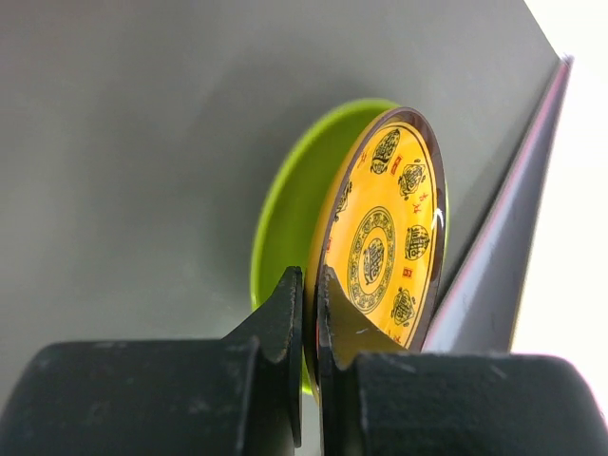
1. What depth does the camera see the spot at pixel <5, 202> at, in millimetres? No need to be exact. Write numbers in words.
One hundred forty-three millimetres
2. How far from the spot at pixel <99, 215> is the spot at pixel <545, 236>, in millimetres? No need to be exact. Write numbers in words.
Two hundred forty-five millimetres
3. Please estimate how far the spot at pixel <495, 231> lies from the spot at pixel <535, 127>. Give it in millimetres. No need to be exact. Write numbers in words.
Eighty-three millimetres
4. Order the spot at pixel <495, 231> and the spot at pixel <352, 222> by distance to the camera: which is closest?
The spot at pixel <352, 222>
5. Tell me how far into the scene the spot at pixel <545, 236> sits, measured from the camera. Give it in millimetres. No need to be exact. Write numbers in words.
Two hundred twenty-six millimetres
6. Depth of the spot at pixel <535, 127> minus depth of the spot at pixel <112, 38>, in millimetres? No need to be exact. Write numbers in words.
One hundred sixteen millimetres
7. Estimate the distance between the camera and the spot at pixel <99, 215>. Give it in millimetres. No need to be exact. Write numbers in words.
One hundred fifty-eight millimetres
